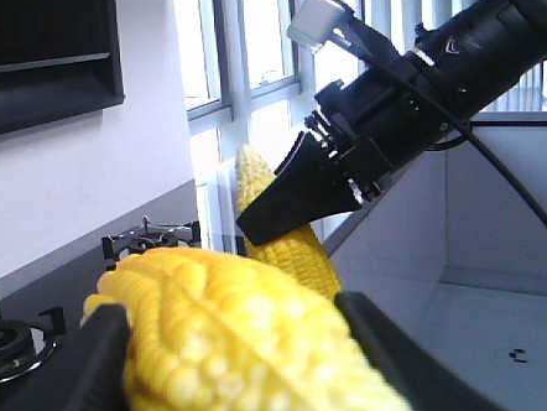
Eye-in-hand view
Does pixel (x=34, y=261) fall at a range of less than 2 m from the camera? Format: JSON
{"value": true}
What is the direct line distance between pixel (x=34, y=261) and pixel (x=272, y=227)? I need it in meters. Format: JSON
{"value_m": 0.99}
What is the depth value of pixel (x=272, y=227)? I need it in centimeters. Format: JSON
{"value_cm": 40}
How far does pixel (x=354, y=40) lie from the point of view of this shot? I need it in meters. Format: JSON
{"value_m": 0.38}
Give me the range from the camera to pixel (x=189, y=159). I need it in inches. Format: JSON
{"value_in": 67}
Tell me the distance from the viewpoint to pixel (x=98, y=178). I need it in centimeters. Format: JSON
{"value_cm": 140}
